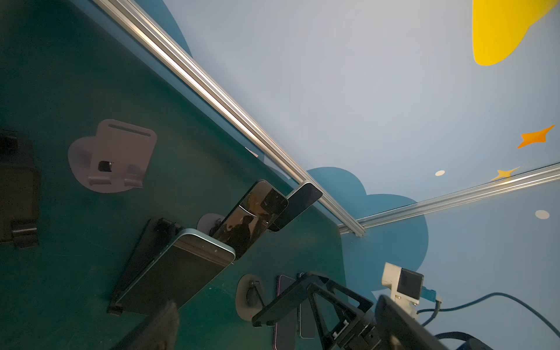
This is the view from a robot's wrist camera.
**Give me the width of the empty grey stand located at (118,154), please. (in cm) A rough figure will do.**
Maybe 10 cm.

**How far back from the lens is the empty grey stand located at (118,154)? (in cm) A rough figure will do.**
About 24 cm from the camera.

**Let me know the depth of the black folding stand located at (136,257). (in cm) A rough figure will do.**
Around 27 cm.

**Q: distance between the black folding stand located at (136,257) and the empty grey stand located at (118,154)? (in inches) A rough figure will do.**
It comes to 5 in.

